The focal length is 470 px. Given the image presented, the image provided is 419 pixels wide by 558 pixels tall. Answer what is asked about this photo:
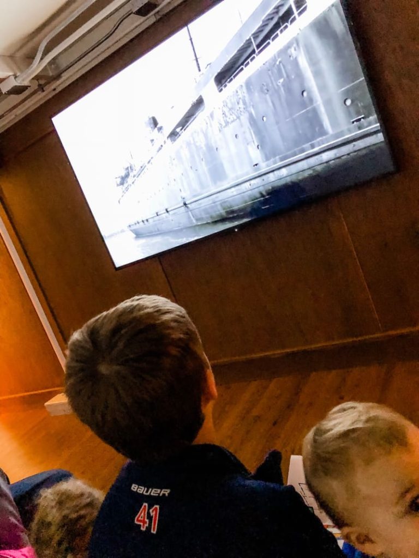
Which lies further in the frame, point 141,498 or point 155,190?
point 155,190

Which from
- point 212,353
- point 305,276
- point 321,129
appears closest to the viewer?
point 321,129

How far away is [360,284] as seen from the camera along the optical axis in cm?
233

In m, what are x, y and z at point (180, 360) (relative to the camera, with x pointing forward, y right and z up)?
(0.75, -0.05, -0.13)

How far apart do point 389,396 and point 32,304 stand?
266cm

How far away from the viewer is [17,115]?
120 inches

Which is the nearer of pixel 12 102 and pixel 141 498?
pixel 141 498

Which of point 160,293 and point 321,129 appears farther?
point 160,293

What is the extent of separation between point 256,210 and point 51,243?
1.68m

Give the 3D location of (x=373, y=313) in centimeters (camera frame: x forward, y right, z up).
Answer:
(234, 82, -17)

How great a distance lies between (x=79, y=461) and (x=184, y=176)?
68.1 inches

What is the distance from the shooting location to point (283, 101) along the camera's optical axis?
2123 mm

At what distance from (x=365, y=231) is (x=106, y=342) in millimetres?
1759

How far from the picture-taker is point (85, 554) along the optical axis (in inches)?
34.8

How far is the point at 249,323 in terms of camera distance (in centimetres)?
275

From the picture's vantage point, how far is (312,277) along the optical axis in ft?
8.04

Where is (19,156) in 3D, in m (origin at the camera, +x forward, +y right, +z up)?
(3.20, -1.30, 0.84)

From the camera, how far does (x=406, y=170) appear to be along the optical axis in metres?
2.06

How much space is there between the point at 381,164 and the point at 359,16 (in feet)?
2.02

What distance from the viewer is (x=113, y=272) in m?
3.16

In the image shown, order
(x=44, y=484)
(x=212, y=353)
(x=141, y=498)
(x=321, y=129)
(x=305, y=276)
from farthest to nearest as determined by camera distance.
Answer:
1. (x=212, y=353)
2. (x=305, y=276)
3. (x=321, y=129)
4. (x=44, y=484)
5. (x=141, y=498)

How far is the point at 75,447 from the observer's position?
9.52 ft

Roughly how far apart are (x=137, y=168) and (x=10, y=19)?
3.10ft
